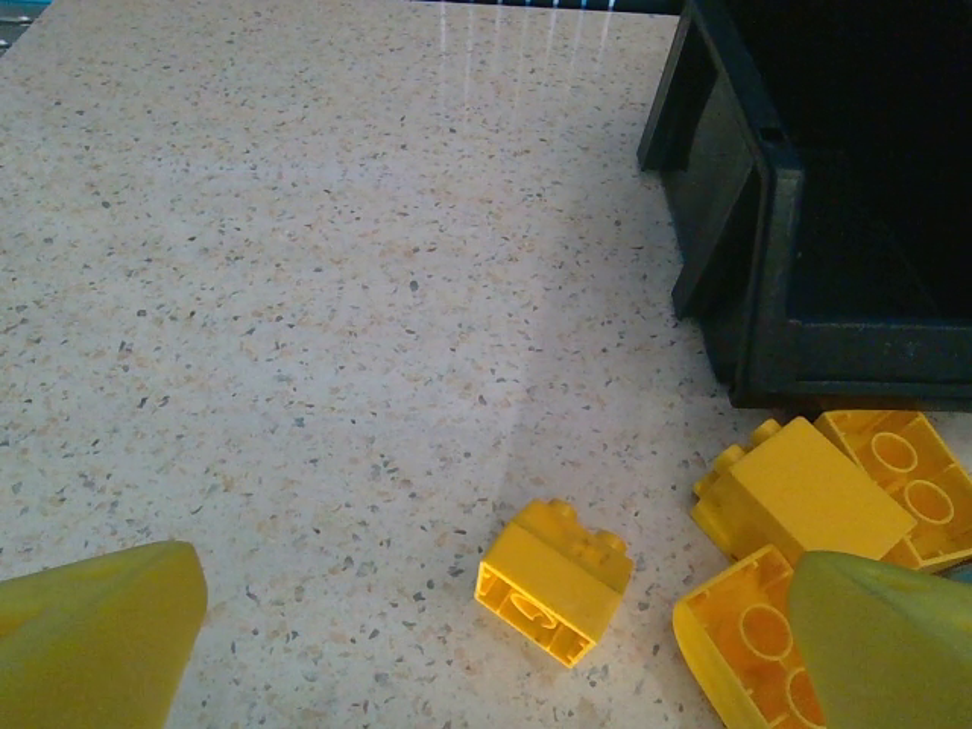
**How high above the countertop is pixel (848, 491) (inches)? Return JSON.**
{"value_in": 1.2}

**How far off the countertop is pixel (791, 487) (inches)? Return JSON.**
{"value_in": 1.2}

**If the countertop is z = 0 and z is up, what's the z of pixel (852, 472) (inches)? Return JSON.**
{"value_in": 1.2}

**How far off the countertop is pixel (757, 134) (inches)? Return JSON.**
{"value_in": 3.1}

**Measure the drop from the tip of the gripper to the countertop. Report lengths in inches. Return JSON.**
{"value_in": 2.9}

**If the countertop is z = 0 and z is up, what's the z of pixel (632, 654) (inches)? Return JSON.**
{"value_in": 0.0}

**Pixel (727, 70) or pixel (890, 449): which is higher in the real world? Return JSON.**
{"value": "pixel (727, 70)"}

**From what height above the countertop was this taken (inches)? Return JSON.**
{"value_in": 6.7}

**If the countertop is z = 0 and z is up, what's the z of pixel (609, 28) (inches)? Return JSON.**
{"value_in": 0.0}

